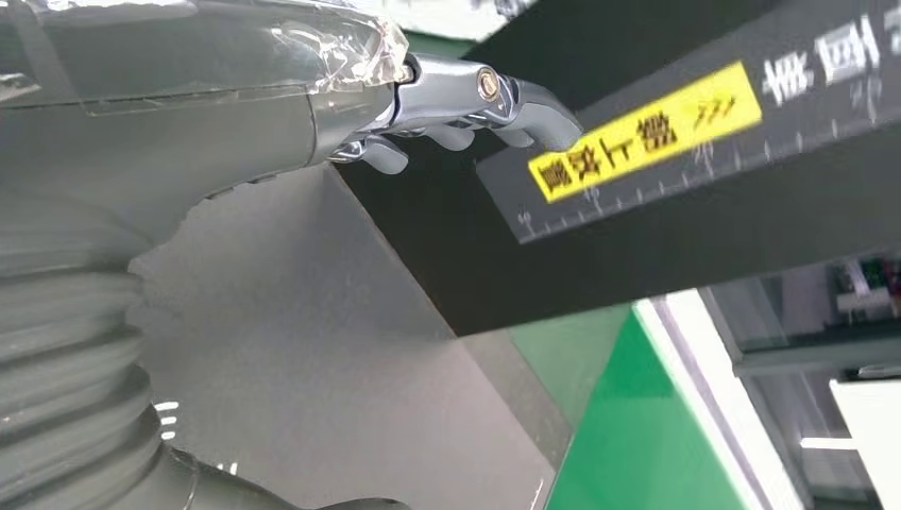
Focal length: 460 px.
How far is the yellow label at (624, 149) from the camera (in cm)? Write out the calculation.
Real size ~ 8.1 cm
Opposite edges: (541, 189), (752, 90)
Size in the image = sqrt((752 - 541)**2 + (189 - 90)**2) = 233 px
Depth = focal length * real size / size in the image = 460 * 8.1 / 233 = 16.0 cm
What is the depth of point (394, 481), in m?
0.23
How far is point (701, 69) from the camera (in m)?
0.14
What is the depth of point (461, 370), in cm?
28.1
